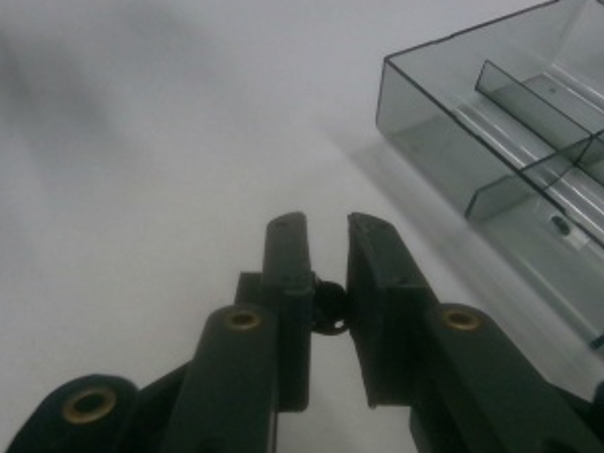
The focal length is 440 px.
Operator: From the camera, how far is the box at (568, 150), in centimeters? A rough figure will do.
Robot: Maybe 18 centimeters.
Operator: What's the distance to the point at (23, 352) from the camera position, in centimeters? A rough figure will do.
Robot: About 15 centimeters from the camera.
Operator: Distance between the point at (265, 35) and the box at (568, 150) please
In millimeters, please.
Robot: Straight line: 181 millimeters.
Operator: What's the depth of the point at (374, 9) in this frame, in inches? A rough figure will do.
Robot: The camera is 11 inches from the point at (374, 9).
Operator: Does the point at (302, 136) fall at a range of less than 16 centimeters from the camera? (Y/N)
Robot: N
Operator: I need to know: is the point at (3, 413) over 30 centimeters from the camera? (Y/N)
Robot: N
